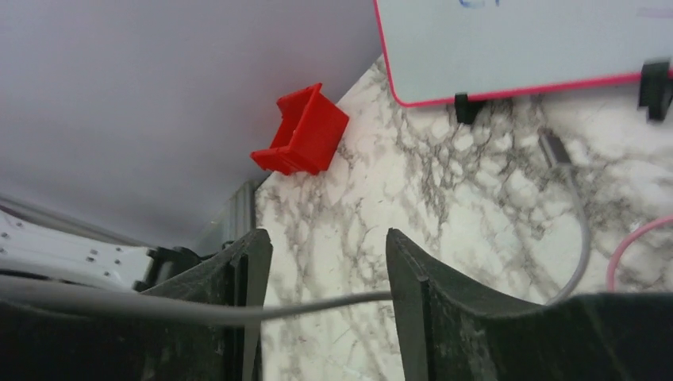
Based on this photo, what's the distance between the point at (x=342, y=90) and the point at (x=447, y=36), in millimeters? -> 341 millimeters
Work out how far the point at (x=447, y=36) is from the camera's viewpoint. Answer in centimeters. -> 34.9 centimeters
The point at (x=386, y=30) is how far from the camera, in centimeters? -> 41.2 centimeters
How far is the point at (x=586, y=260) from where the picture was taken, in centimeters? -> 23.5 centimeters
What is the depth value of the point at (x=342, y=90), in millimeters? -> 672 millimeters
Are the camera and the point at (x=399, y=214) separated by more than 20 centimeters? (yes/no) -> yes
